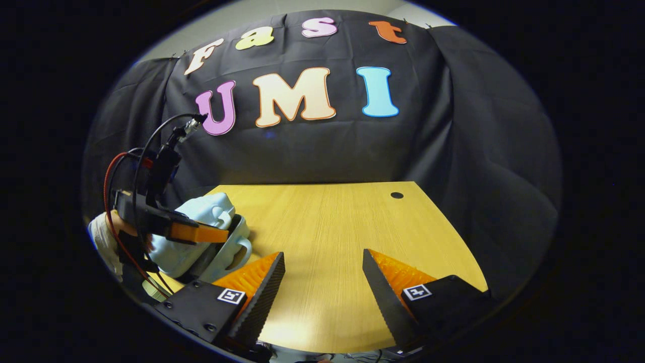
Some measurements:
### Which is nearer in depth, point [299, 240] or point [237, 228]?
point [237, 228]

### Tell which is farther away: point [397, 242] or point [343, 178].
point [343, 178]

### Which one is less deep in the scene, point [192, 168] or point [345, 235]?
point [345, 235]

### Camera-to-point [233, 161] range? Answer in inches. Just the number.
29.7

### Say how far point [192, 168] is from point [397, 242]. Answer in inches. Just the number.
45.3

